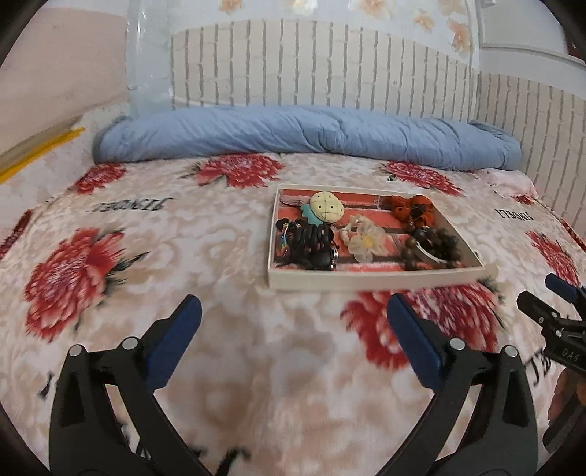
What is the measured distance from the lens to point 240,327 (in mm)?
219

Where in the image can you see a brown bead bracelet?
(432, 247)

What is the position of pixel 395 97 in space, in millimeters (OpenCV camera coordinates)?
(562, -744, 982)

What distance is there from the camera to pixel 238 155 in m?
0.699

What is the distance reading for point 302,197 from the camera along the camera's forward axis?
1.381 feet

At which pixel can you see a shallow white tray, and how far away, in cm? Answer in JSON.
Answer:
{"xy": [370, 281], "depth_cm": 25.7}

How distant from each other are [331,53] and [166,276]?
117.3 centimetres

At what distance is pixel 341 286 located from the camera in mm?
261

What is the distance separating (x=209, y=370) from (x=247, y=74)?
1177mm

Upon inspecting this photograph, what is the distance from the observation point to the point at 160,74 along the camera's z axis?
816mm

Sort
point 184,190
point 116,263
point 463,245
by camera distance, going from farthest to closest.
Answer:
point 184,190 → point 463,245 → point 116,263

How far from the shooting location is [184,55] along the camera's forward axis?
31.10 inches

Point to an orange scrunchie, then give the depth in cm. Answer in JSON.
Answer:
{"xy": [412, 211], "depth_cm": 38.8}

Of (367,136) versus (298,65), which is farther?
(298,65)

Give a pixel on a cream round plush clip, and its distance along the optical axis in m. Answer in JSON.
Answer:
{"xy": [326, 208], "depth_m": 0.369}

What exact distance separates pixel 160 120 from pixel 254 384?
899mm

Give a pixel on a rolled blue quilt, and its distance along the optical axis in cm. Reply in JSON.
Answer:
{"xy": [308, 137], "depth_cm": 70.7}

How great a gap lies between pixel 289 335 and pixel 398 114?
1.272m

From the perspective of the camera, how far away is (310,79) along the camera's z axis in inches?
36.92

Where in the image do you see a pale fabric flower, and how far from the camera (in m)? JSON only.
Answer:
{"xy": [366, 238], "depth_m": 0.325}

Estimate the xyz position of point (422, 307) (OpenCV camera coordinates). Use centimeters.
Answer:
(16.4, 9.4, 24.3)

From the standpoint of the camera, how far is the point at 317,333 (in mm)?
222

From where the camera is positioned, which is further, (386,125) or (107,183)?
(386,125)
